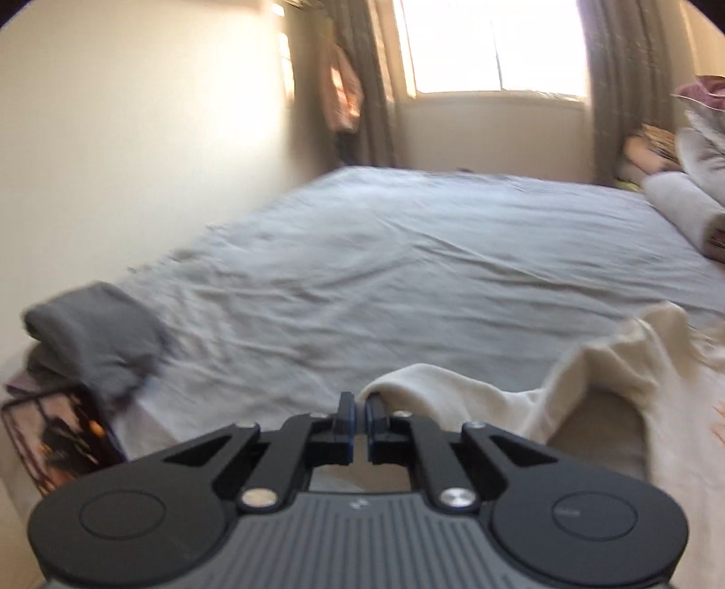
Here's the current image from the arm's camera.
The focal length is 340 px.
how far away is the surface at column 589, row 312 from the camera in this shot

36 centimetres.

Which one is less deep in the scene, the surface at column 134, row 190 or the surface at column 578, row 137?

The surface at column 134, row 190.

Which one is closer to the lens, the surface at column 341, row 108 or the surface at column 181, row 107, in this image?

The surface at column 181, row 107.

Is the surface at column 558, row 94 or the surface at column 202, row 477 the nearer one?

The surface at column 202, row 477.

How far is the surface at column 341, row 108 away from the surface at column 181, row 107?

110 centimetres.

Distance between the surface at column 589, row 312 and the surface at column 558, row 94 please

233 centimetres.

